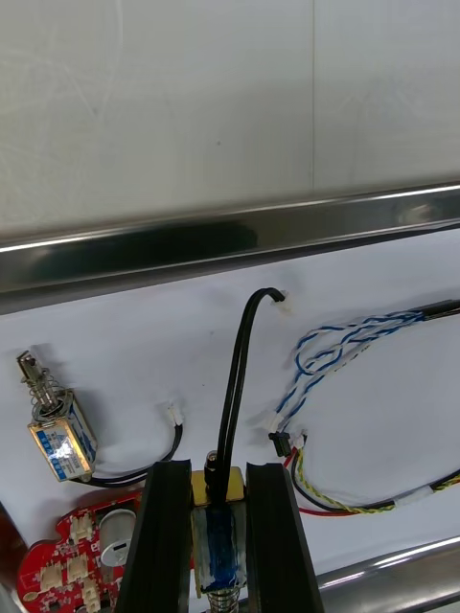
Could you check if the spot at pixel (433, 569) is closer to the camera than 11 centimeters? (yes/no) no
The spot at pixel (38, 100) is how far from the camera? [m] 0.103
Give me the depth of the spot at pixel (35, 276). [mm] 119
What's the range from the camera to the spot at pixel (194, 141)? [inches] 4.6
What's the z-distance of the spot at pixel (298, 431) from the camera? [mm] 176
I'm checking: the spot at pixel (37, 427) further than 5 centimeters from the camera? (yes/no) yes
